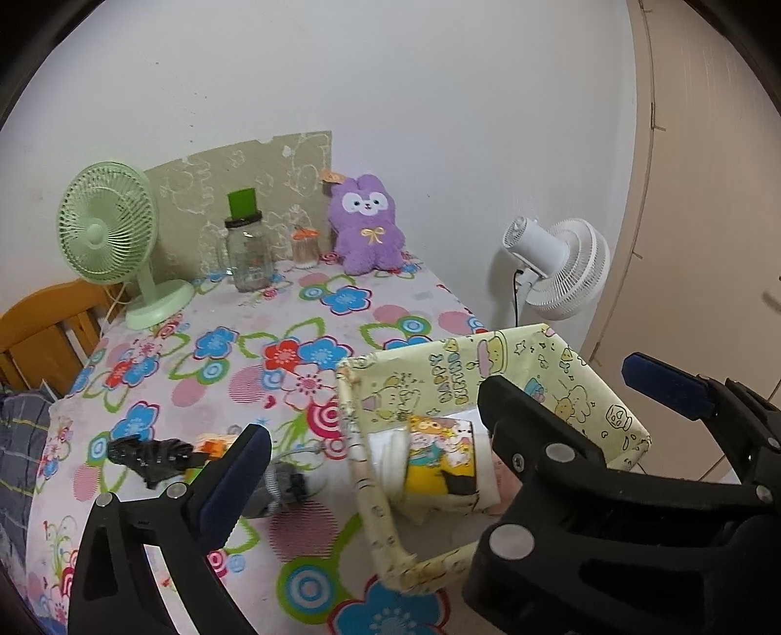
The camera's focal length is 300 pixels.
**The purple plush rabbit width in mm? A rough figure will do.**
Approximately 117 mm

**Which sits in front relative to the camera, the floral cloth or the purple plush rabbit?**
The floral cloth

